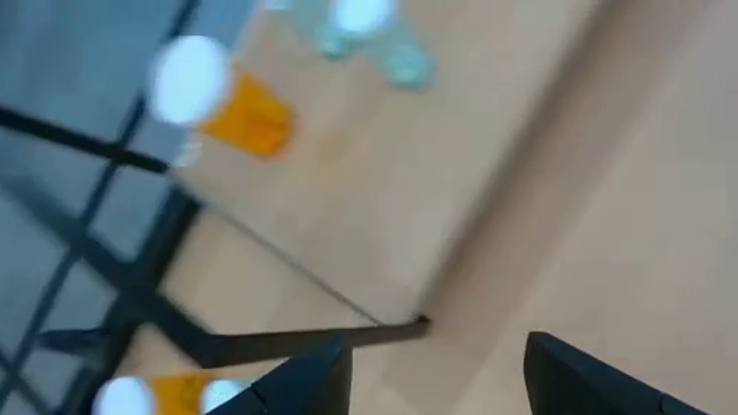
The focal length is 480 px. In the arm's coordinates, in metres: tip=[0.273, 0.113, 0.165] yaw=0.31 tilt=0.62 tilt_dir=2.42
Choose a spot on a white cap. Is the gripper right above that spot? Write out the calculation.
White cap: at (189, 84)
Going straight down, the gripper lands at: (525, 356)
Offset right in the picture: about -0.140 m
Offset up in the picture: about 0.132 m
Picture right, in the arm's axes = (cos(yaw), sin(yaw)) = (cos(0.31), sin(0.31)) = (0.952, 0.305)
Picture up, in the arm's axes = (-sin(yaw), cos(yaw)) = (-0.305, 0.952)
Move = offset right * picture right + offset up * picture up = -0.140 * (0.952, 0.305) + 0.132 * (-0.305, 0.952) = (-0.174, 0.083) m
Goal = tip + move = (0.273, 0.113) + (-0.174, 0.083) = (0.099, 0.196) m
Length of the move = sqrt((-0.174)^2 + 0.083^2) = 0.193 m
Lined up (within 0.02 m)? 0.193 >= 0.02, so no
